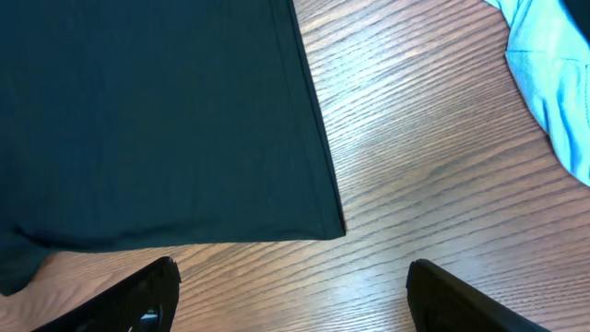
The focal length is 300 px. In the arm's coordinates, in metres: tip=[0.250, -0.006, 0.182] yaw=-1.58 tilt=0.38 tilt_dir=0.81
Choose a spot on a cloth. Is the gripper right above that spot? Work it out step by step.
Cloth: pixel (548, 52)
Where the gripper would land: (351, 167)
Error right in the picture: about 0.134 m
Error up in the picture: about 0.092 m
Picture right, in the arm's axes = (cos(yaw), sin(yaw)) = (cos(-1.58), sin(-1.58)) = (-0.009, -1.000)
Picture up, in the arm's axes = (-sin(yaw), cos(yaw)) = (1.000, -0.009)
Move = error right * picture right + error up * picture up = 0.134 * (-0.009, -1.000) + 0.092 * (1.000, -0.009) = (0.091, -0.135) m
New position = tip + move = (0.250, -0.006) + (0.091, -0.135) = (0.341, -0.141) m
Distance to move = sqrt(0.091^2 + (-0.135)^2) = 0.163 m
Lined up (within 0.02 m)? 0.163 >= 0.02, so no
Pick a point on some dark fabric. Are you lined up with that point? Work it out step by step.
Dark fabric: pixel (164, 152)
Where the gripper would land: (351, 167)
Error right in the picture: about -0.209 m
Error up in the picture: about 0.006 m
Picture right, in the arm's axes = (cos(yaw), sin(yaw)) = (cos(-1.58), sin(-1.58)) = (-0.009, -1.000)
Picture up, in the arm's axes = (-sin(yaw), cos(yaw)) = (1.000, -0.009)
Move = error right * picture right + error up * picture up = -0.209 * (-0.009, -1.000) + 0.006 * (1.000, -0.009) = (0.008, 0.209) m
New position = tip + move = (0.250, -0.006) + (0.008, 0.209) = (0.258, 0.203) m
Distance to move = sqrt(0.008^2 + 0.209^2) = 0.209 m
Lined up (within 0.02 m)? 0.209 >= 0.02, so no
